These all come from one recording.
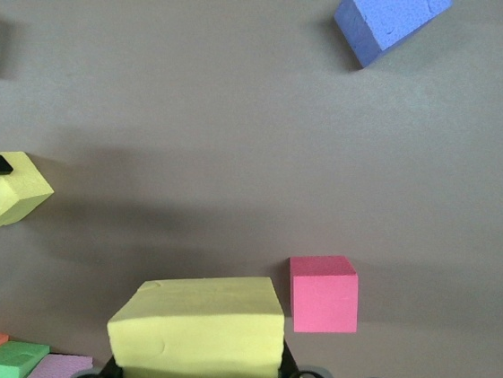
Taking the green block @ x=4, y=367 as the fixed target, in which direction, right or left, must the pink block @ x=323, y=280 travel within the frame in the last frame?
left
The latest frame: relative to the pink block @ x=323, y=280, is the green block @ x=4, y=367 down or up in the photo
down
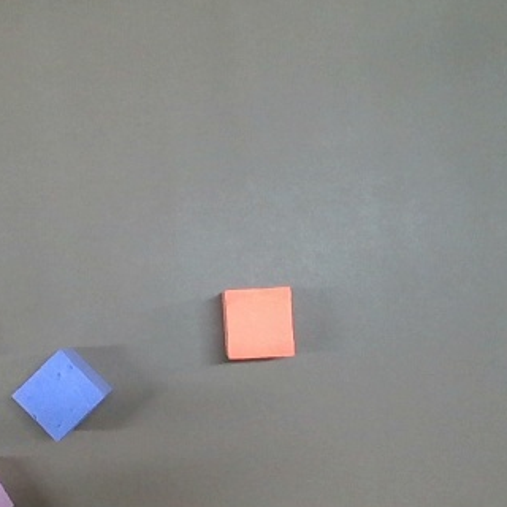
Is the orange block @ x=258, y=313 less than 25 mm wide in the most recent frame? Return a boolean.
false
